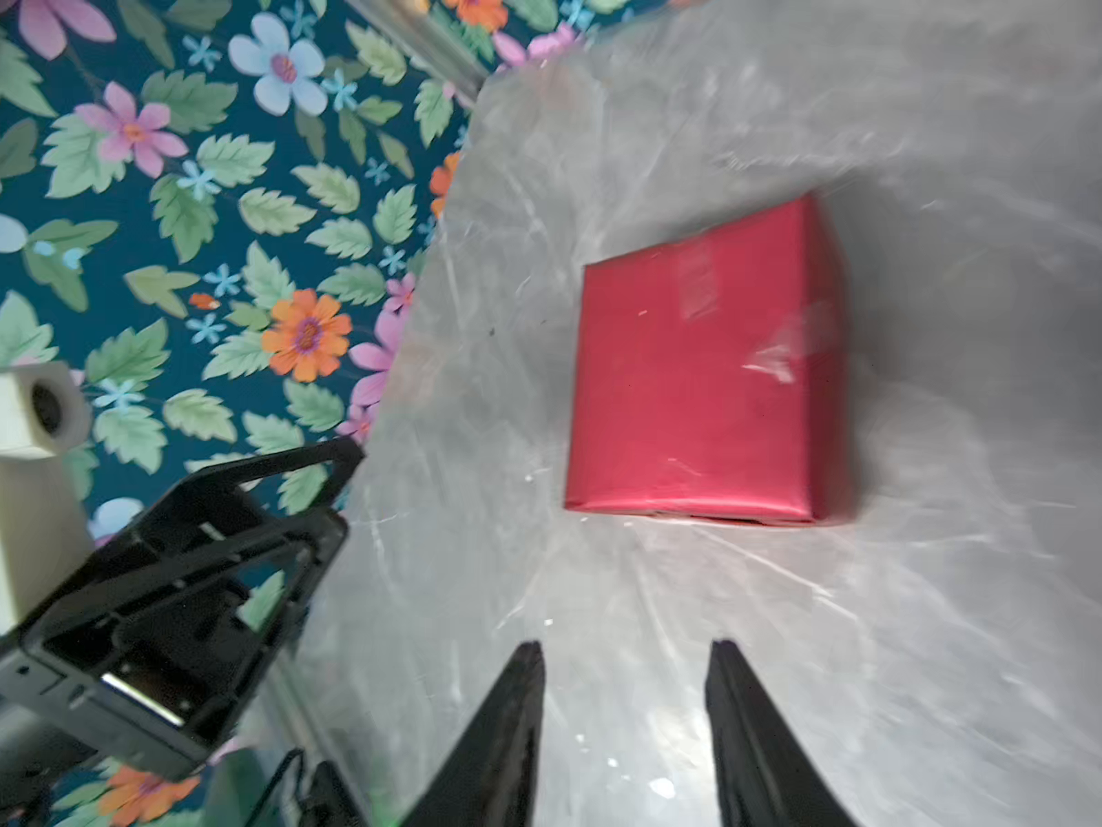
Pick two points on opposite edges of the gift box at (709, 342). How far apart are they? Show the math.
Actual size ≈ 13.0 cm
Opposite edges: (709, 230), (709, 519)
Size in the image = 519 - 230 = 289 px
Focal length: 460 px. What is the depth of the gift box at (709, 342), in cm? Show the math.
Distance from the camera = focal length × actual size / size in the image = 460 × 13.0 / 289 = 20.7 cm
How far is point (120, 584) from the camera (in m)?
0.149
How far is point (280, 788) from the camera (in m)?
0.484
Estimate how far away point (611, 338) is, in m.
0.253
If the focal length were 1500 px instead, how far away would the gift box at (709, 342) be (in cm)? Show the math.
Distance from the camera = focal length × actual size / size in the image = 1500 × 13.0 / 289 = 67.5 cm
